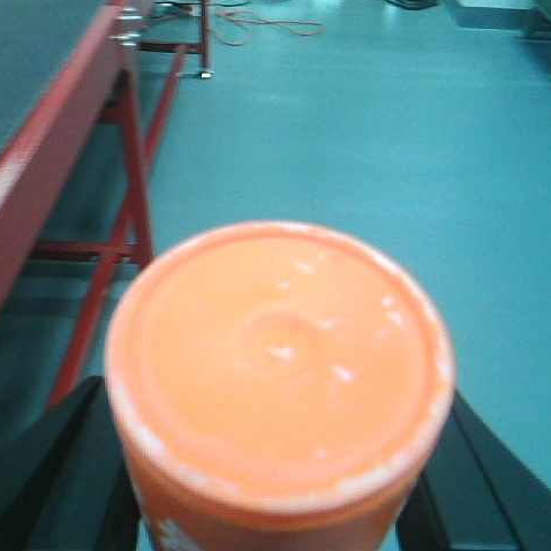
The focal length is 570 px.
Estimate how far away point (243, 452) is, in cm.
8.1
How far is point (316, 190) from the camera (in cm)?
191.6
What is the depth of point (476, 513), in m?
0.08
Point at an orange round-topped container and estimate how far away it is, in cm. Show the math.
Pixel: (279, 367)
Edges: (107, 386), (453, 386)
Span in pixels = 453 − 107 = 346 px
Actual span ≈ 5.3 cm
Depth = focal length × actual span / span in pixels = 570 × 5.3 / 346 = 8.7 cm
